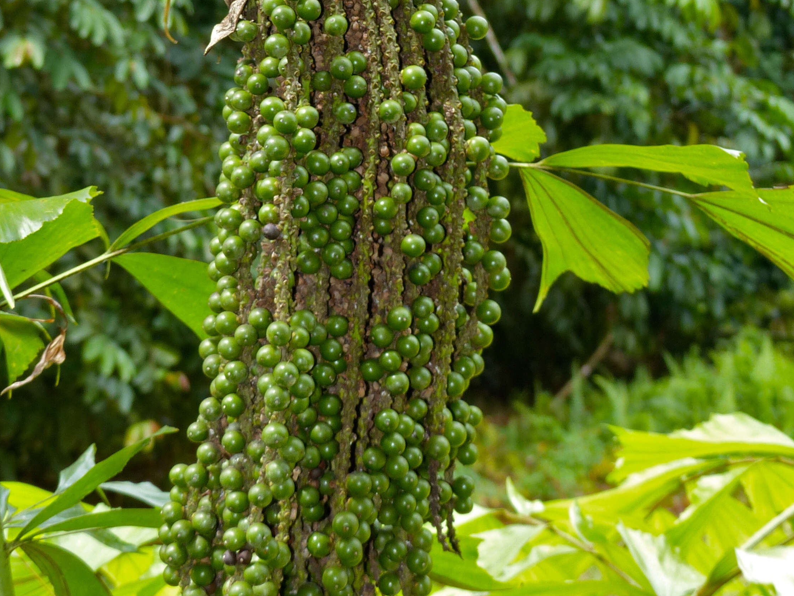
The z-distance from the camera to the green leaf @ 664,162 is 100.5cm.
